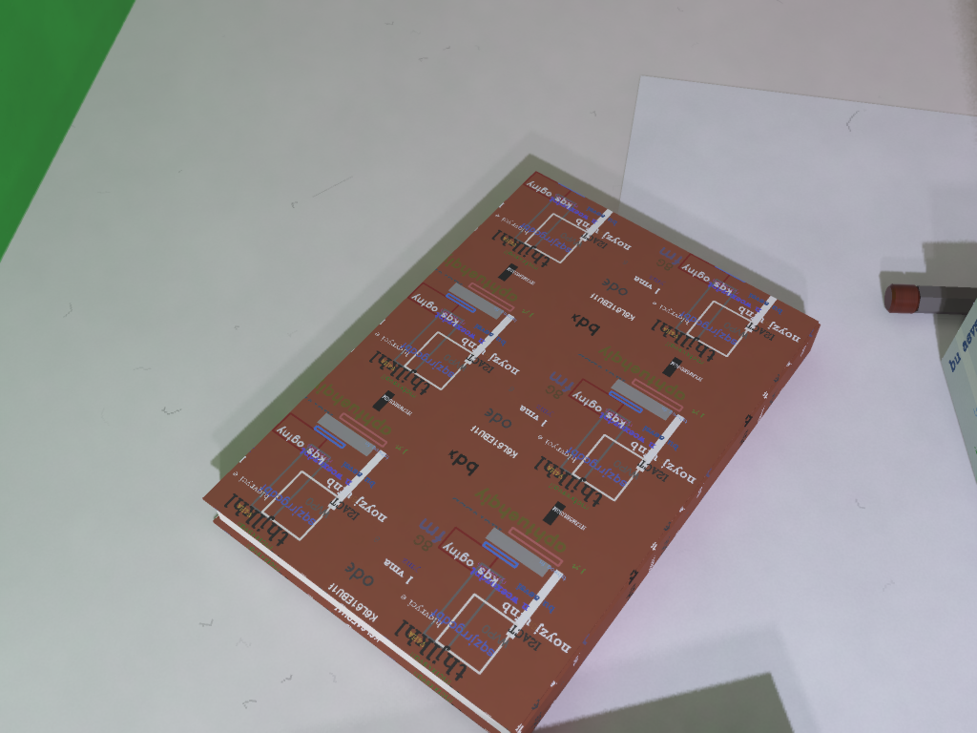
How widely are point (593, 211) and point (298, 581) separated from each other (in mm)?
173

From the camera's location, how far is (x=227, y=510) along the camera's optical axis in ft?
1.13

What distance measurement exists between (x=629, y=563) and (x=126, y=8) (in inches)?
18.55

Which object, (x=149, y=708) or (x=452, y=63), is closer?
(x=149, y=708)

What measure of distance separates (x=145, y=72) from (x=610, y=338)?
0.819ft

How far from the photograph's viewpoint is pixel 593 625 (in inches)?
12.69

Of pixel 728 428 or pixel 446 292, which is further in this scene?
pixel 446 292

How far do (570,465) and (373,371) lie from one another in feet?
0.24

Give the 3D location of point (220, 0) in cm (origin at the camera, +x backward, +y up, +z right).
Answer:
(-51.6, 17.0, -12.4)

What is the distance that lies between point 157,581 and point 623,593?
0.476 ft

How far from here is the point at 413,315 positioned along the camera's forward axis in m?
0.39

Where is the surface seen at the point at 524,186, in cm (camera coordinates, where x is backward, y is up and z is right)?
(-42.3, 6.8, 1.4)

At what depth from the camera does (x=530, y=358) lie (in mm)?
377

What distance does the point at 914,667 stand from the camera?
33.2 cm

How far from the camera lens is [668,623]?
340 mm

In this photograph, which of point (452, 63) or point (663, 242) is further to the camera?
point (452, 63)

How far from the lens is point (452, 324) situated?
0.39m

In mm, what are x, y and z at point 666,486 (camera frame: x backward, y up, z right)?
(-348, -38, 56)

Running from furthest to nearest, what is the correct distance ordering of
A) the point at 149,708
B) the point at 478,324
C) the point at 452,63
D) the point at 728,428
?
the point at 452,63 > the point at 478,324 > the point at 728,428 > the point at 149,708

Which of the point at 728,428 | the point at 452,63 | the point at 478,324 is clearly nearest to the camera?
the point at 728,428

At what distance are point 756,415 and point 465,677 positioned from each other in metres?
0.13

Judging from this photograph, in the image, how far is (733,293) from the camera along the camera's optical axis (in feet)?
1.29

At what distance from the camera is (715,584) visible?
0.35m
